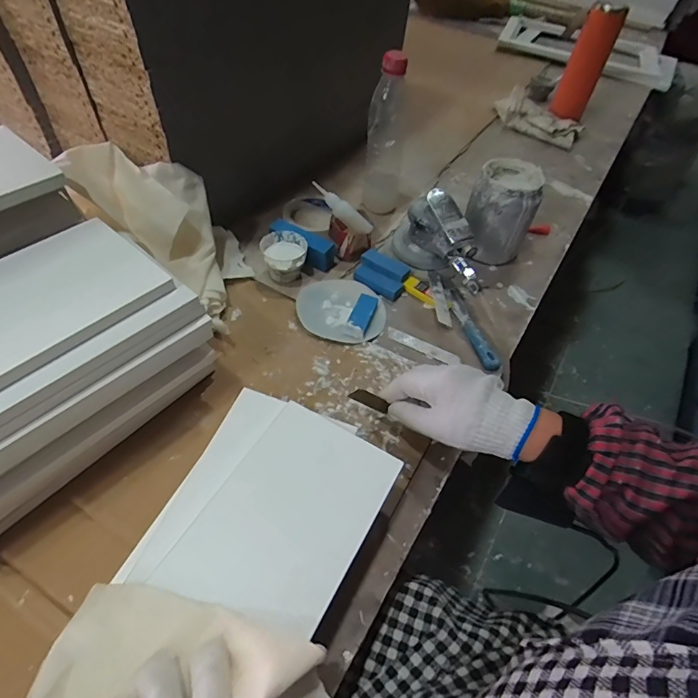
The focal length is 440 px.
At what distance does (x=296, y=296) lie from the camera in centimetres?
58.8

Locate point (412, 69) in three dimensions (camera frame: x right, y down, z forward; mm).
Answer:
(141, -625, 981)

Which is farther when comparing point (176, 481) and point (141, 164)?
point (141, 164)

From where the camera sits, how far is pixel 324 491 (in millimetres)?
379

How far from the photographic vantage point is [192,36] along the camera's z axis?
0.870 m

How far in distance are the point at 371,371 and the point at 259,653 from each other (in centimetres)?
30.7

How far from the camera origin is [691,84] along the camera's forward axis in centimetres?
209.6

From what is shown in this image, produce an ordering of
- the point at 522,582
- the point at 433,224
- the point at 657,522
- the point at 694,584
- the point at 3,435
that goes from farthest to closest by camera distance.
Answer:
the point at 522,582, the point at 433,224, the point at 3,435, the point at 657,522, the point at 694,584

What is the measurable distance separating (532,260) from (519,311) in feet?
0.418

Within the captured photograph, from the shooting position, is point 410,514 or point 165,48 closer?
point 410,514

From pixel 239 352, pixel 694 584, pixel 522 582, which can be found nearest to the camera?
pixel 694 584

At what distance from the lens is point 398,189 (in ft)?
2.420

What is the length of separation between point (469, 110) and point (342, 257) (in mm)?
662

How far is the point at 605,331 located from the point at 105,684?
1986 mm

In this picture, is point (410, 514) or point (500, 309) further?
point (500, 309)

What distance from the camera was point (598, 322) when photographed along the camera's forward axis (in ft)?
6.038

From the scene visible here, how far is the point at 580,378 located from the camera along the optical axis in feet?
5.269

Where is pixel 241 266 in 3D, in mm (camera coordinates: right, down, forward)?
(-149, -114, 605)

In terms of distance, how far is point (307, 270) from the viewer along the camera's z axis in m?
0.622

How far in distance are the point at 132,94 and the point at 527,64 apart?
123.7 cm

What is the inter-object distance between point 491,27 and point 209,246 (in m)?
1.418

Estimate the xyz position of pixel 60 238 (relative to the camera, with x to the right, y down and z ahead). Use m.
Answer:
(-0.304, -0.117, 0.461)

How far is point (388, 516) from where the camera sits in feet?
1.353
